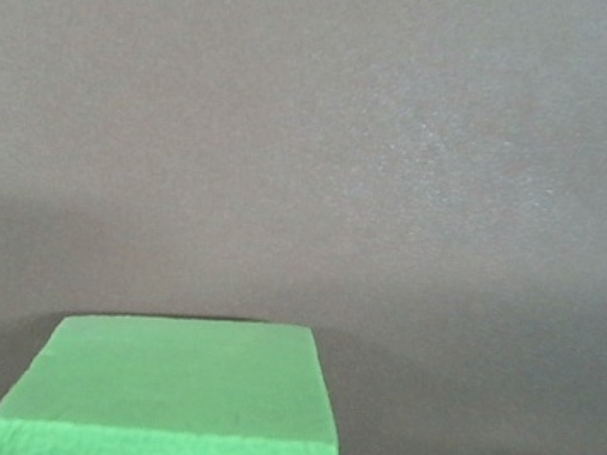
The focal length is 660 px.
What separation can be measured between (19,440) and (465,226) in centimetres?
12.7

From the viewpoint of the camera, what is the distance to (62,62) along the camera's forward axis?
0.163m

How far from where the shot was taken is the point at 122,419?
10.9cm

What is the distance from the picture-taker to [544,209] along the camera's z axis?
19.0 cm

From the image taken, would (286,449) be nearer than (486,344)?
Yes

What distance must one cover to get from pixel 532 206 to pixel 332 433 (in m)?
0.103

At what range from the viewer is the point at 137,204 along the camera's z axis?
169 mm

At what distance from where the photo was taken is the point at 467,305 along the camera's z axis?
0.188 meters

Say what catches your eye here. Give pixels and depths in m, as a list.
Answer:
- green block (165,442): 0.107 m

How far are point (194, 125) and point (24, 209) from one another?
4.9 centimetres

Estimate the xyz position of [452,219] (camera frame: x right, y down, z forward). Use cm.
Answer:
(4.0, -0.2, 18.5)

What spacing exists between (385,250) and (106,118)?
0.082 metres

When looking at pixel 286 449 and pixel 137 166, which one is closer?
pixel 286 449

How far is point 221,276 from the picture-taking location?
0.174m

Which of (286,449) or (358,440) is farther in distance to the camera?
(358,440)

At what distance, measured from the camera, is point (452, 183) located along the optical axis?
18.5 centimetres

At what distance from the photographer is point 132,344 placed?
0.476 feet

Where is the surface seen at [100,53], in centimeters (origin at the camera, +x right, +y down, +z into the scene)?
(-5.2, -4.5, 16.5)
